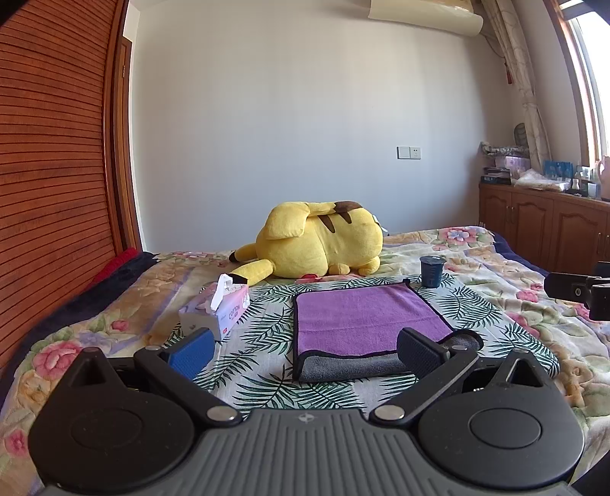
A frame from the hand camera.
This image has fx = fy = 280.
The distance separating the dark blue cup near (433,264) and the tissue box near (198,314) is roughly 523 mm.
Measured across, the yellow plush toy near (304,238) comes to 209 mm.
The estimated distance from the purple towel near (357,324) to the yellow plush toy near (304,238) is 354 mm.
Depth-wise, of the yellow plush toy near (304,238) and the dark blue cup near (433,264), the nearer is the dark blue cup.
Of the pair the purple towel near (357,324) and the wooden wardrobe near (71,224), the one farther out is the wooden wardrobe.
